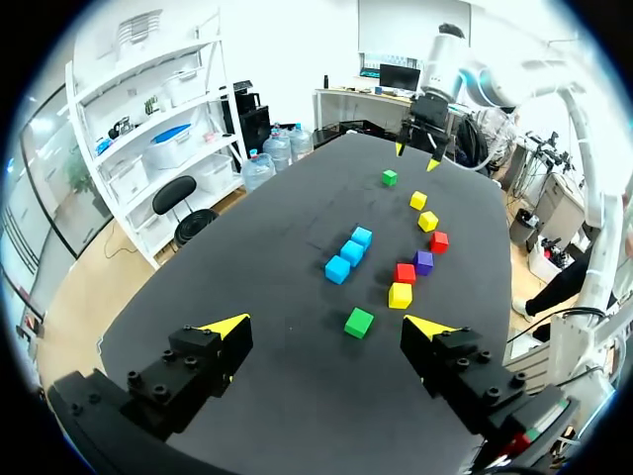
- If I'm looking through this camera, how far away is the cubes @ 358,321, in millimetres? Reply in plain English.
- Depth: 271 mm.
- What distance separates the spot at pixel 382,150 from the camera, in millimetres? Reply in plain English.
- 707 mm, roughly.
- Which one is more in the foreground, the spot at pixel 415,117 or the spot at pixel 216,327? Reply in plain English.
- The spot at pixel 216,327 is closer.
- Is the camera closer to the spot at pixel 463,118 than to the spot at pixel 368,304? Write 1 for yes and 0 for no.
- 0
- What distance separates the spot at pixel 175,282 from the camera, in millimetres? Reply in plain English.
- I'd estimate 338 mm.
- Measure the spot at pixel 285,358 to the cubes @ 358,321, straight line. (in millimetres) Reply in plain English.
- About 118 mm, straight-line.
